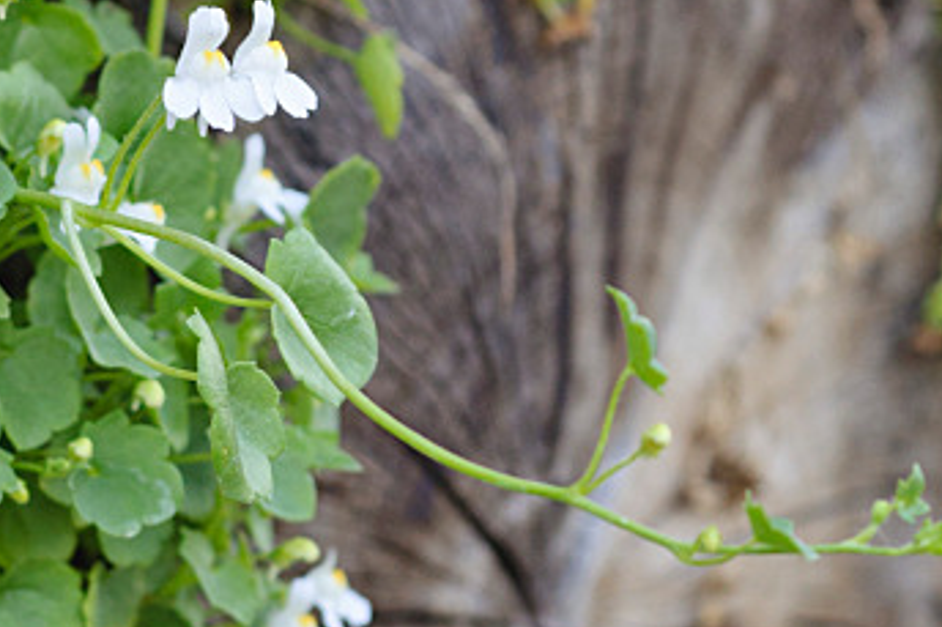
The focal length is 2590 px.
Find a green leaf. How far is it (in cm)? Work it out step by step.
Position in the image: (321, 313)
Endpoints: (291, 228), (351, 387)
Size in the image = sqrt((351 - 291)^2 + (387 - 228)^2) = 170 px
Real size ≈ 2.0 cm
Depth = focal length * real size / size in the image = 2590 * 2.0 / 170 = 30.5 cm
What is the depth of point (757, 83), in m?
0.456
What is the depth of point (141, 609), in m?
0.345
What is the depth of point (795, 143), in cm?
46.6
